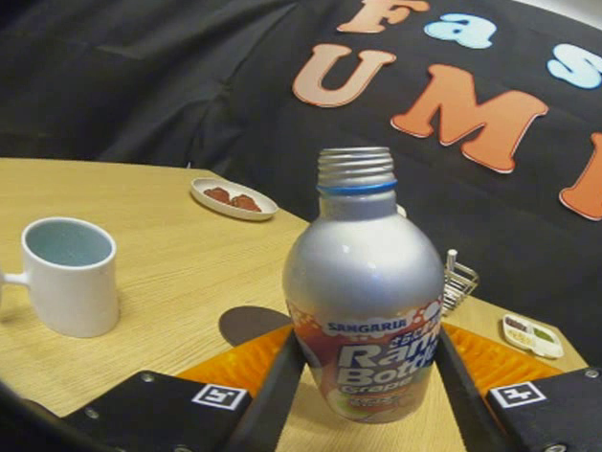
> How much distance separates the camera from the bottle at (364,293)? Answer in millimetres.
The camera is 97 mm from the bottle at (364,293).
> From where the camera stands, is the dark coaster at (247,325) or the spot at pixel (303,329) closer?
Closer: the spot at pixel (303,329)
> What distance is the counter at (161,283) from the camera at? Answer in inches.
About 14.0 in from the camera.
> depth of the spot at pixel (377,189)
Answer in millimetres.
Maybe 102 mm.
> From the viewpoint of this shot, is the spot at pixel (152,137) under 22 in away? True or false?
False.
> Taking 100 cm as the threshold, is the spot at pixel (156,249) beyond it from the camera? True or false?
False.
